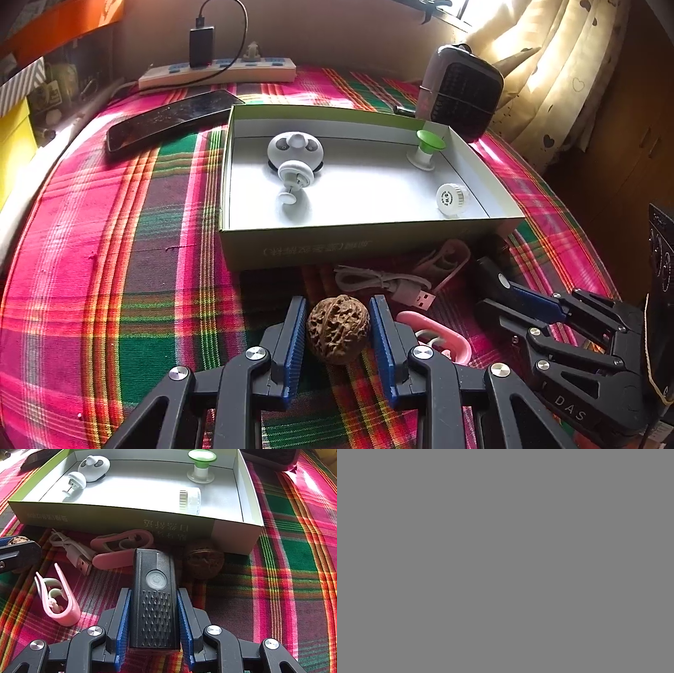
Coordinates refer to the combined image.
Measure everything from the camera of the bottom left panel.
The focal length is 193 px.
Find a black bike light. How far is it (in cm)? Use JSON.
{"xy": [155, 602], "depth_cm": 10.4}
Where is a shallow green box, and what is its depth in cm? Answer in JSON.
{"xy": [141, 520], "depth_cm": 13.8}
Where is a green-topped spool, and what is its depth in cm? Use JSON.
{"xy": [201, 465], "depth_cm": 19.8}
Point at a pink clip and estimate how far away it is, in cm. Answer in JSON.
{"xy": [121, 547], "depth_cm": 14.2}
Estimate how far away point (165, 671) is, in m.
0.10
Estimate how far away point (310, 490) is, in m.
0.21
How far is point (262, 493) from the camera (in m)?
0.20
